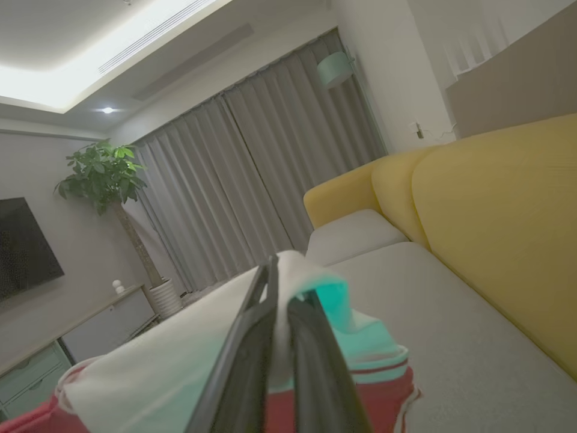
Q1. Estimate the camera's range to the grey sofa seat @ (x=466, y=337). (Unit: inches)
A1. approximately 22.4 inches

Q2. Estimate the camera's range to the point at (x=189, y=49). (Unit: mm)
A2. approximately 3034 millimeters

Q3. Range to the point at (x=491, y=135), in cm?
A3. approximately 78.2 centimeters

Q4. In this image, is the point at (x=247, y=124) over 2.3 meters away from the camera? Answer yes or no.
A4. yes

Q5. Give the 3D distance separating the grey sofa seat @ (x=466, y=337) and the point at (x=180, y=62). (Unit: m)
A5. approximately 3.524 meters

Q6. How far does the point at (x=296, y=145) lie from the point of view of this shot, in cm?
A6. approximately 341.9 centimeters

